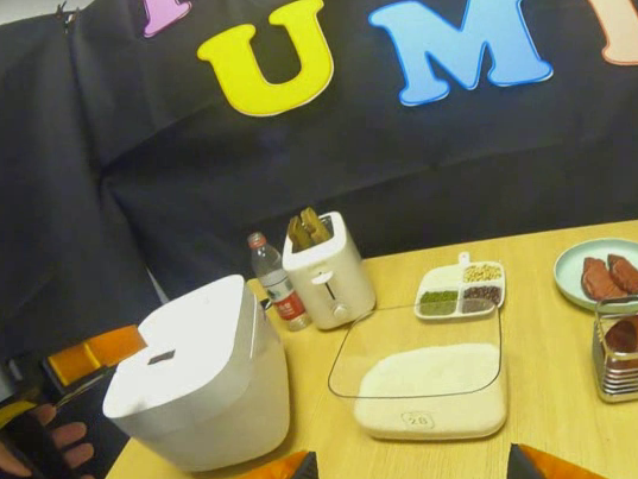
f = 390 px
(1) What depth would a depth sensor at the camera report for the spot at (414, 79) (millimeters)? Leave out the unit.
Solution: 744
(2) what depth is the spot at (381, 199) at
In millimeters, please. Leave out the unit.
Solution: 873
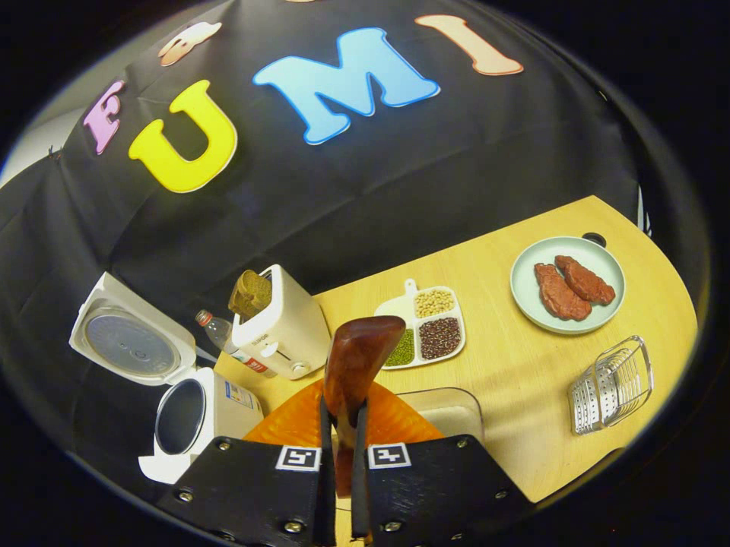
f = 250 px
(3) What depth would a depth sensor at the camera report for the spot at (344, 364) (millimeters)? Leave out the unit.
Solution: 89
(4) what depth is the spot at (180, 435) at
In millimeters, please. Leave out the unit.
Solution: 183
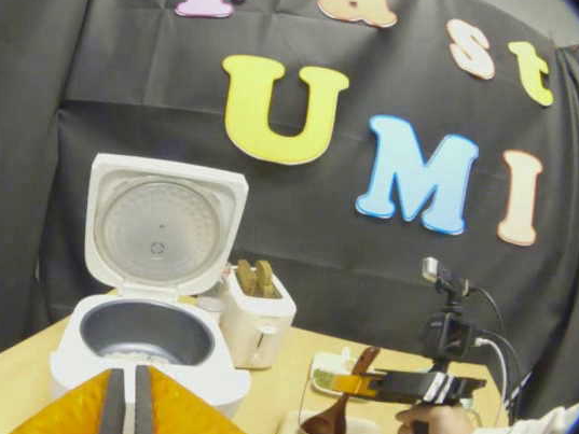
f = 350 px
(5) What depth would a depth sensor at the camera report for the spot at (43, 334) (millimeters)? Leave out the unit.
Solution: 547
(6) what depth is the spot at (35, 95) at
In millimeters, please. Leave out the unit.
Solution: 756
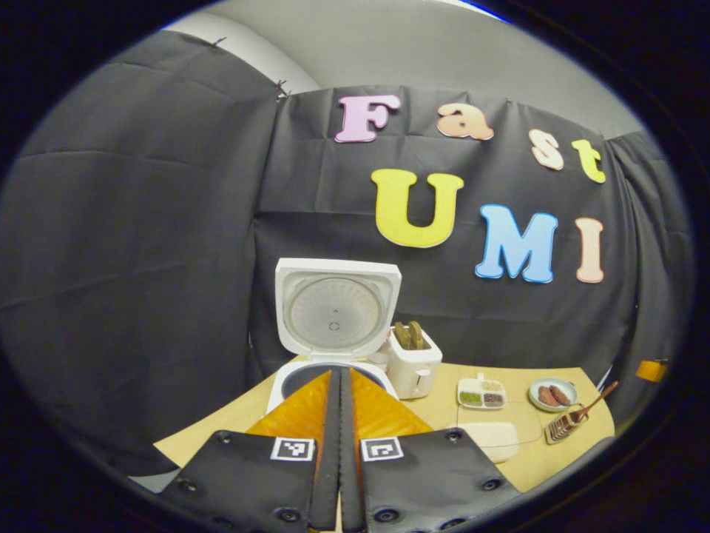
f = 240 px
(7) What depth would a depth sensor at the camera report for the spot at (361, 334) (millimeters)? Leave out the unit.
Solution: 524
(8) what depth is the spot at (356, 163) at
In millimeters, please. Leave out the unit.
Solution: 907
